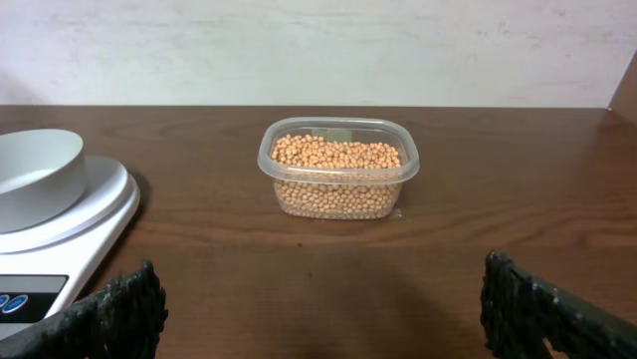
Who's farther from the camera here, pixel (x=352, y=283) or pixel (x=111, y=327)?
(1) pixel (x=352, y=283) (2) pixel (x=111, y=327)
1
Find out if the tub at pixel (x=338, y=178) is farther than 8.1 in from the camera
(1) No (2) Yes
2
Which is more close to camera, pixel (x=623, y=141) or pixel (x=477, y=304)?
(1) pixel (x=477, y=304) (2) pixel (x=623, y=141)
1
Compare the depth of pixel (x=427, y=334) and pixel (x=419, y=95). Which is farther?
(1) pixel (x=419, y=95) (2) pixel (x=427, y=334)
1
From this vantage point, how far off is pixel (x=469, y=339)?
(1) 9.5 in (2) 23.0 in (3) 14.8 in
1
Could you tell me how far apart the tub at pixel (x=338, y=178) and pixel (x=427, y=334) really are?
(1) 5.7 in (2) 9.1 in (3) 14.3 in
1
What is the Euclidean distance between pixel (x=419, y=95) and pixel (x=477, y=304)?
(1) 16.8 in (2) 11.4 in
1
